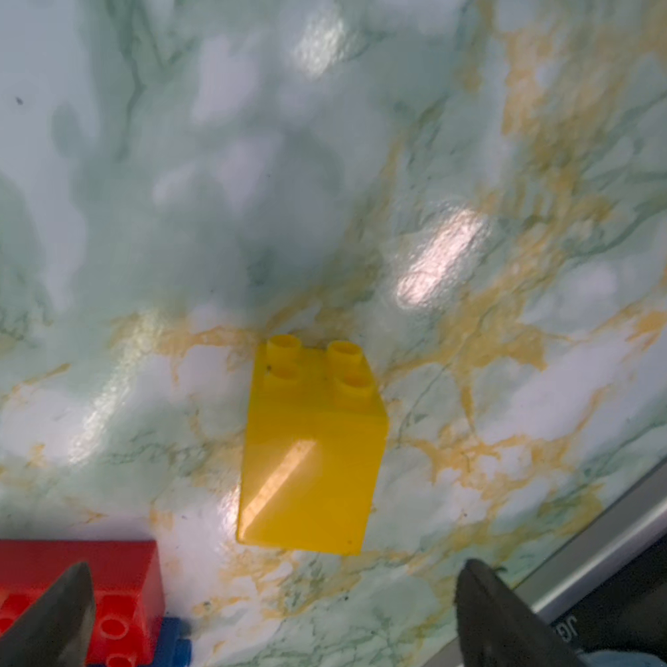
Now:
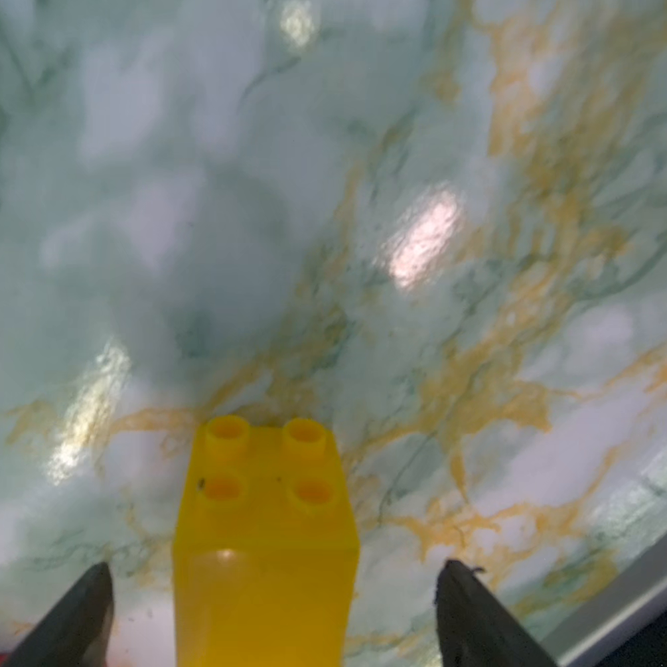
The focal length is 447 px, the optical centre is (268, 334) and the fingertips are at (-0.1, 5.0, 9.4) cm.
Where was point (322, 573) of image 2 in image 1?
[358, 446]
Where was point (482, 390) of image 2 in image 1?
[490, 330]
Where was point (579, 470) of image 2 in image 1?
[570, 408]
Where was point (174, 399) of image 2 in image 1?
[240, 320]
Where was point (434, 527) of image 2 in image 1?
[444, 452]
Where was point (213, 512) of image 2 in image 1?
[278, 386]
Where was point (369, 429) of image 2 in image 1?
[395, 357]
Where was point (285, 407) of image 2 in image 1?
[328, 333]
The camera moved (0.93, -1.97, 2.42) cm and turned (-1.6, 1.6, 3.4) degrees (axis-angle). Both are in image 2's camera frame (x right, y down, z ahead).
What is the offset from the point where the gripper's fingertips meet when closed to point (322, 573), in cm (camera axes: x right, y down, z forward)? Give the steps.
Match in image 1: (358, 446)
Lens distortion: small
With the camera's turn undone = (358, 446) rotated by (1.6, -1.6, -3.4) degrees = (351, 427)
Shift in y = 427 - 573 = -146 px
Pixels from centre = 427 - 334 = 93 px
Depth = (focal length * move down - pixels from centre * move ahead) / shift = (447 * (-1.97) - 93 * 2.42) / (-146) = (-880.59 - 225.06) / (-146) = -1105.65 / (-146) = 7.6 cm
Right of the camera ~ 0.9 cm
Down from the camera ~ 3.8 cm
Offset = (right, down, depth) - fingertips = (0.9, 3.8, 7.6) - (-0.1, 5.0, 9.4) = (1.0, -1.2, -1.8) cm
Between the fingers? no
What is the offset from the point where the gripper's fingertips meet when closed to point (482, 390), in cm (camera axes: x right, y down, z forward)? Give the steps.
Match in image 1: (490, 330)
Lens distortion: small
With the camera's turn undone = (490, 330) rotated by (1.6, -1.6, -3.4) degrees = (474, 305)
Shift in y = 305 - 390 = -85 px
Pixels from centre = 305 - 334 = -29 px
Depth = (focal length * move down - pixels from centre * move ahead) / shift = (447 * (-1.97) - (-29) * 2.42) / (-85) = (-880.59 - (-70.18)) / (-85) = -810.41 / (-85) = 9.5 cm
Right of the camera = (x - centre x) * depth / focal length = (482 - 268) * 9.5 / 447 = 4.5 cm
Down from the camera = (y - centre y) * depth / focal length = (390 - 334) * 9.5 / 447 = 1.2 cm
Offset = (right, down, depth) - fingertips = (4.5, 1.2, 9.5) - (-0.1, 5.0, 9.4) = (4.6, -3.8, 0.1) cm
Between the fingers? no
